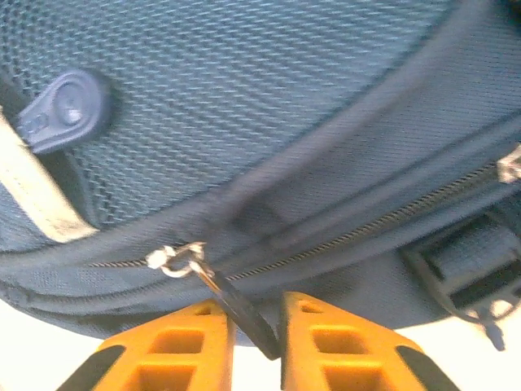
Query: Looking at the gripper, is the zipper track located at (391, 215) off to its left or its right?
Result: right
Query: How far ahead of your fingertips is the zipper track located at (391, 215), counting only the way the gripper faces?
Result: 0.01 m
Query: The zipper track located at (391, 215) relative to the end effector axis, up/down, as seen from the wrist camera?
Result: up: 0.03 m
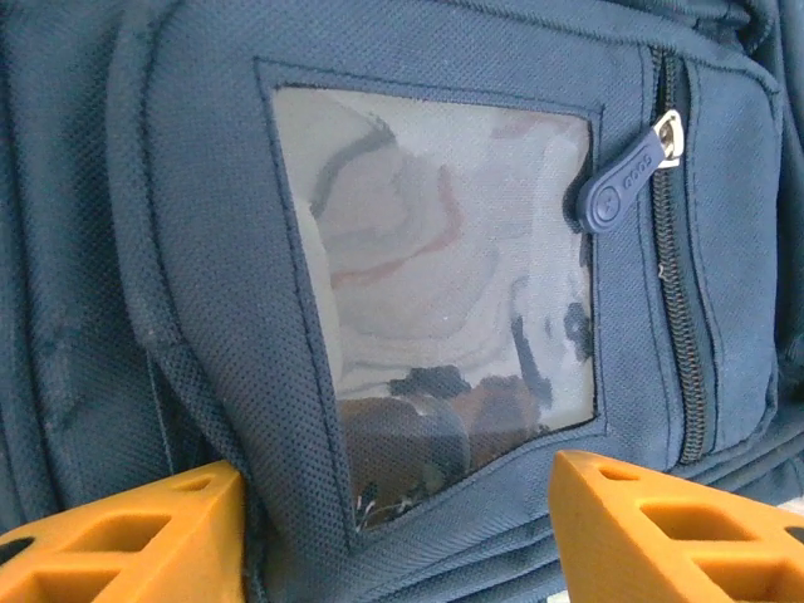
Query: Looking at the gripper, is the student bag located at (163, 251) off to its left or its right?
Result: left
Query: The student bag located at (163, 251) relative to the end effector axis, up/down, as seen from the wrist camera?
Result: up: 0.05 m
